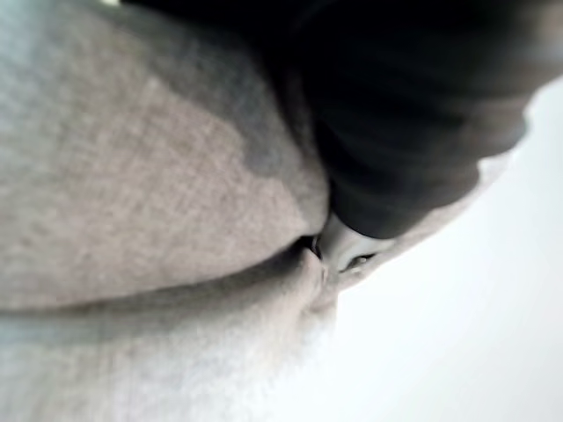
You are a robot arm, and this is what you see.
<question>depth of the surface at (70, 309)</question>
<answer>About 6.2 cm from the camera.</answer>
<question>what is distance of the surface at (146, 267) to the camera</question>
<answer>Roughly 6.6 cm.</answer>
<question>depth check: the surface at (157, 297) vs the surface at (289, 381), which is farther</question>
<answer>That's the surface at (289, 381).</answer>
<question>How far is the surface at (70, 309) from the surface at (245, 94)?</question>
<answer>approx 6.4 cm</answer>
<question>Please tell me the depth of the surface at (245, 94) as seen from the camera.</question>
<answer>It's about 5.9 cm away.</answer>
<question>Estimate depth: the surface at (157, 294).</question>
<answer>The camera is 7.2 cm from the surface at (157, 294).</answer>
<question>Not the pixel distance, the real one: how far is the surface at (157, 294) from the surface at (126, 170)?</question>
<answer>Looks like 3.5 cm.</answer>
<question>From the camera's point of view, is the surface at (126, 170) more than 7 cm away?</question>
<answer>No.</answer>
